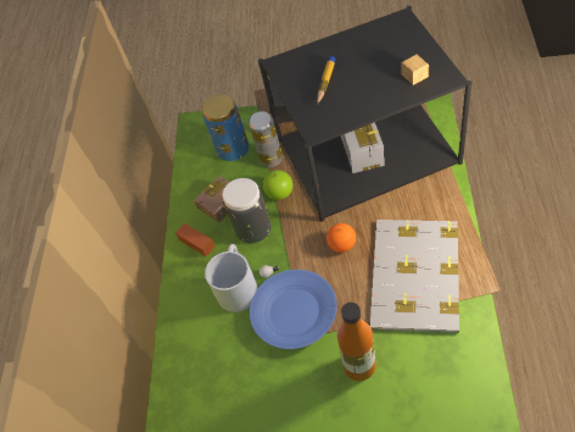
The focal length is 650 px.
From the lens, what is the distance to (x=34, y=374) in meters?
0.97

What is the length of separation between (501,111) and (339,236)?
1.52m

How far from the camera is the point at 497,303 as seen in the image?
2.07 metres

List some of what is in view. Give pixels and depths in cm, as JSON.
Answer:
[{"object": "block", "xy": [195, 239], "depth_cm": 137.0}, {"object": "plate", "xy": [292, 309], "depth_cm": 126.9}, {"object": "box", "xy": [363, 148], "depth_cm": 137.7}]

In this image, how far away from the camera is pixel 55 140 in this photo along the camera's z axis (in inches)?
109.91

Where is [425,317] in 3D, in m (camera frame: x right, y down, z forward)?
(0.262, 0.193, 1.205)

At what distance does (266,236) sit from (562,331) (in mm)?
1146

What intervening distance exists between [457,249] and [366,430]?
15.87 inches

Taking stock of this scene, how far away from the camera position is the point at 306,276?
4.241ft

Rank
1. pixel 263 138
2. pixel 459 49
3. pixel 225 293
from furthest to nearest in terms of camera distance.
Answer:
pixel 459 49
pixel 263 138
pixel 225 293

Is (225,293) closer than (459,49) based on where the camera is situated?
Yes

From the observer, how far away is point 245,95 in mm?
2783

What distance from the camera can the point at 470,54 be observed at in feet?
8.96

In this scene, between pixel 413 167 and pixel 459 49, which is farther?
pixel 459 49

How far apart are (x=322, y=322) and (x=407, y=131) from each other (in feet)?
1.68

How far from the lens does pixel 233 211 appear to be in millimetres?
1289

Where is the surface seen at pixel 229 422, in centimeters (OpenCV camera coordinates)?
(-10.3, 37.2, 116.7)

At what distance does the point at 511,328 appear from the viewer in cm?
201.1
